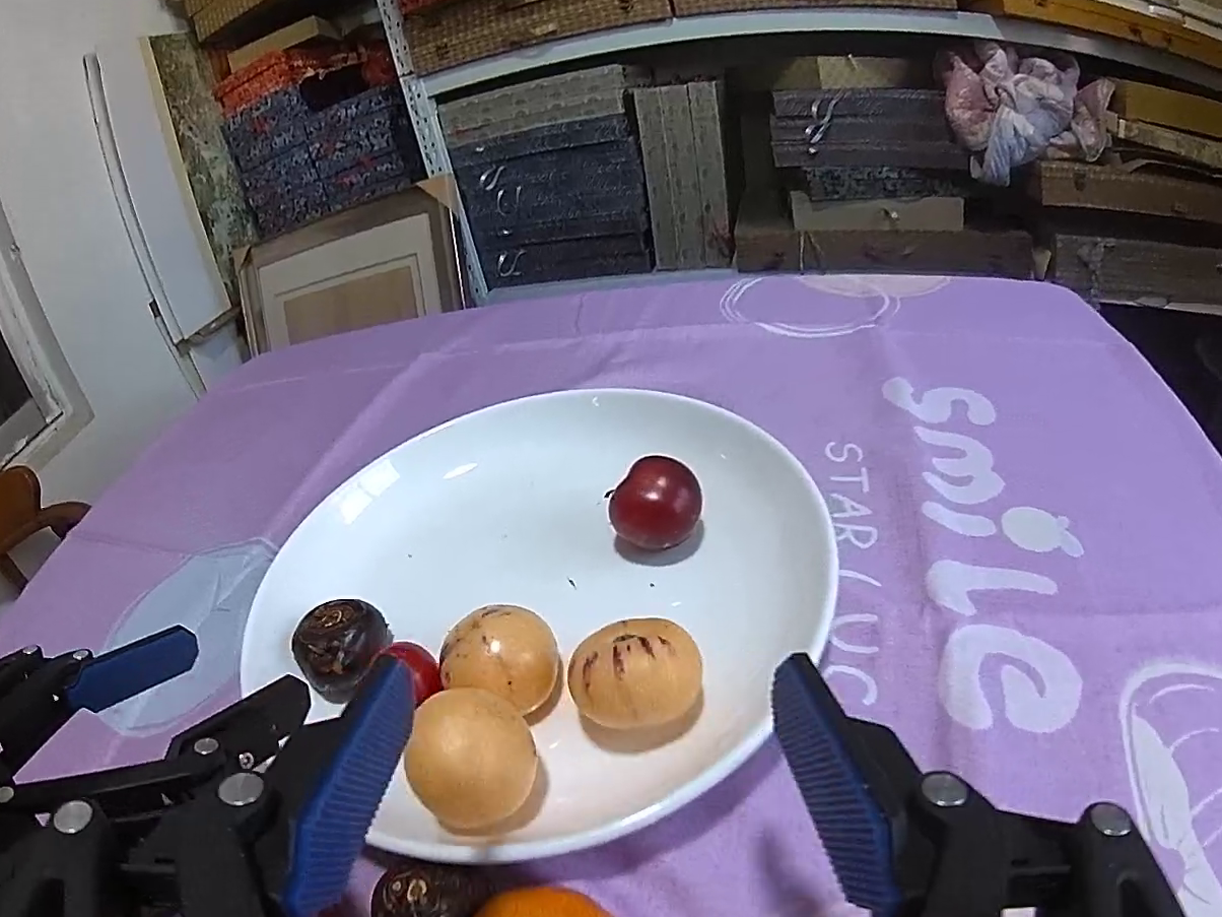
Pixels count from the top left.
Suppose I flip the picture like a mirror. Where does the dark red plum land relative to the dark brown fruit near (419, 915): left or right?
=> left
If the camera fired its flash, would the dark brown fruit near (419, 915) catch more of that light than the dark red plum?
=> yes
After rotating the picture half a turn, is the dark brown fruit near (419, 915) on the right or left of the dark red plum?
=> right
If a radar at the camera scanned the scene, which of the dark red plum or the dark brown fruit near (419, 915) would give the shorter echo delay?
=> the dark brown fruit
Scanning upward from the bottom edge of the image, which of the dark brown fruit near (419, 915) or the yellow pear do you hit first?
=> the dark brown fruit
